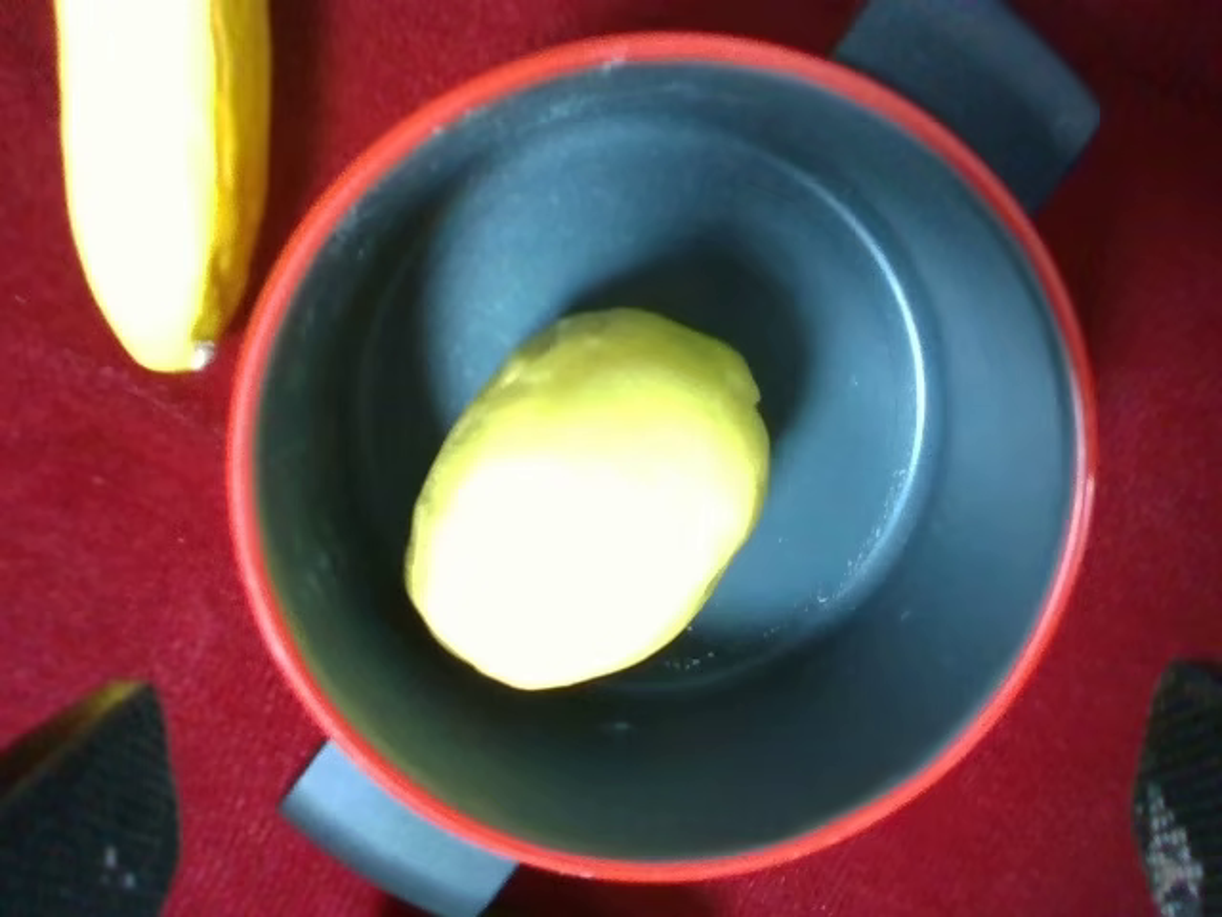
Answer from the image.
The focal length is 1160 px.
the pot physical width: 14.8cm
